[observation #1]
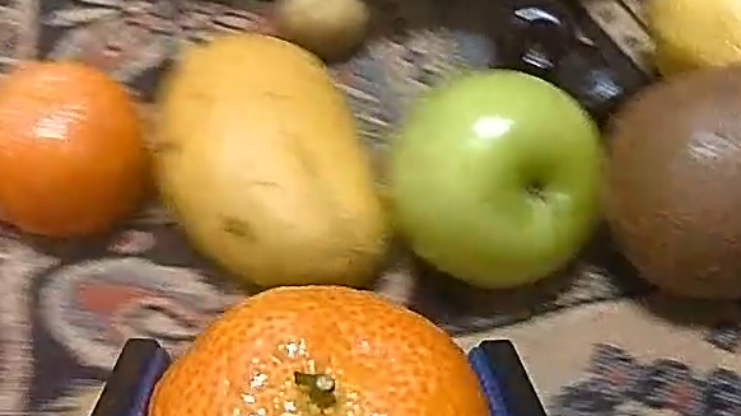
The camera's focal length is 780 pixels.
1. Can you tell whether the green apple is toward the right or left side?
Right
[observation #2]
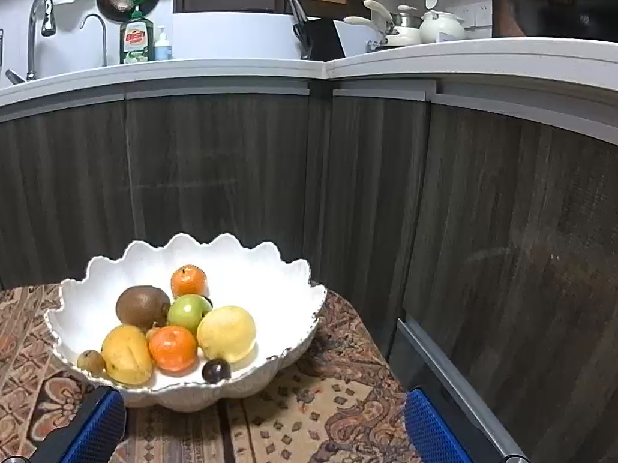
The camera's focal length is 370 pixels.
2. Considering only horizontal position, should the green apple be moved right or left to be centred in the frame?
Right
